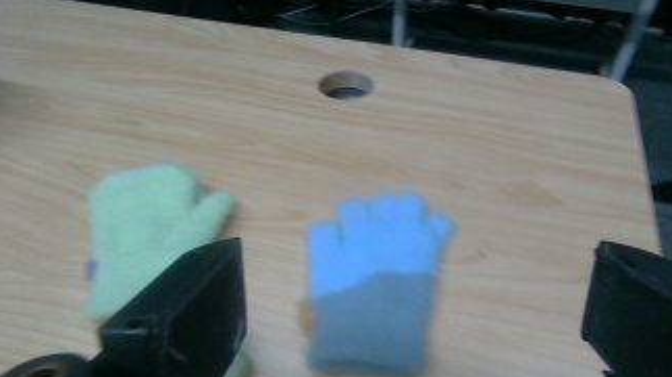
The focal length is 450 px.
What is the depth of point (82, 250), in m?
0.276
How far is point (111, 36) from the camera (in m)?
0.459
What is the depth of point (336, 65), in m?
0.425
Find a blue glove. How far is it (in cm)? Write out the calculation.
Position in the image: (375, 250)
Edges: (308, 285), (433, 285)
Apparent size = 433 - 308 = 125 px
Actual size: about 6.9 cm
Depth = focal length * actual size / apparent size = 450 * 6.9 / 125 = 24.8 cm
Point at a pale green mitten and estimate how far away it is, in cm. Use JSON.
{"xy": [157, 217], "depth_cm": 26.6}
